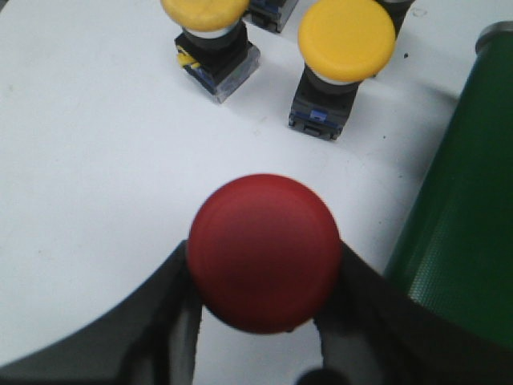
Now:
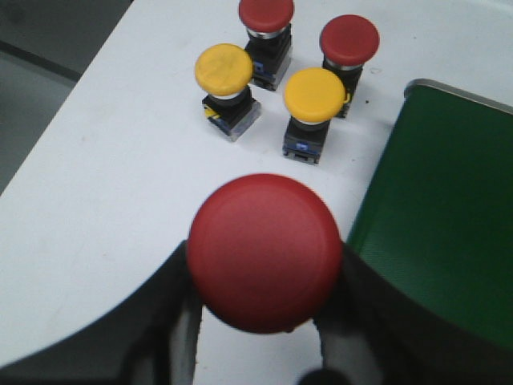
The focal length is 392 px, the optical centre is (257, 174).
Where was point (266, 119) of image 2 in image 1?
[266, 74]
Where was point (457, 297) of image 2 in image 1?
out of view
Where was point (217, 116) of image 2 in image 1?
[197, 65]
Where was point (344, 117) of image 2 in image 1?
[375, 76]
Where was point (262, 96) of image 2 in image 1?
[262, 40]
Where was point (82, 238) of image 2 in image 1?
[4, 229]
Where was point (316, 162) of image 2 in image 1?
[333, 137]
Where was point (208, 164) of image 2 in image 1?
[183, 133]
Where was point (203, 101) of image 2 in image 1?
[177, 41]
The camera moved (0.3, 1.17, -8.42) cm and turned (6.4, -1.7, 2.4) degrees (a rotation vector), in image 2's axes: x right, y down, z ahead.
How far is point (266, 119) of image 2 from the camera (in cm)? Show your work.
Match in image 1: (266, 74)
Lens distortion: small
Corrected for the turn = (266, 74) rotated by (-6.4, 1.7, -2.4) degrees = (274, 119)
Parallax in x = 274 − 266 = 8 px, too small to triangulate
Depth ≈ 32.2 cm
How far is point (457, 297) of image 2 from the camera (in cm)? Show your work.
Match in image 1: out of view, so can't triangulate
Depth ≈ 20.4 cm
